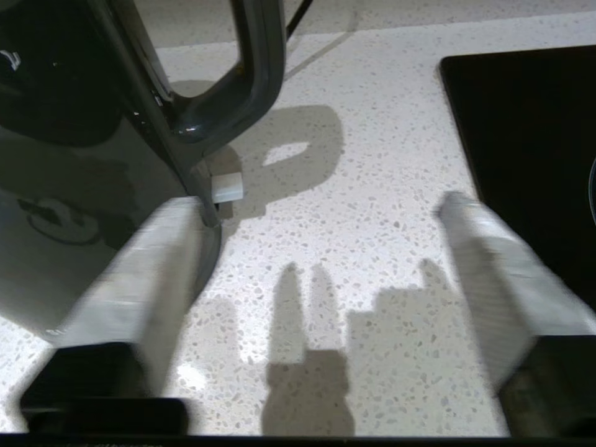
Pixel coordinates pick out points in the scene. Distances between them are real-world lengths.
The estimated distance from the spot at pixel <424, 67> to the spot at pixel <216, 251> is 22.1 centimetres.
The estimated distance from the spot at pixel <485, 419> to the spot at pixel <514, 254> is 12.9 centimetres.
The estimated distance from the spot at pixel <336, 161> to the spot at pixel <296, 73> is 9.9 centimetres.
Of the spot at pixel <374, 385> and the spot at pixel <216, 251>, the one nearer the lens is the spot at pixel <374, 385>.
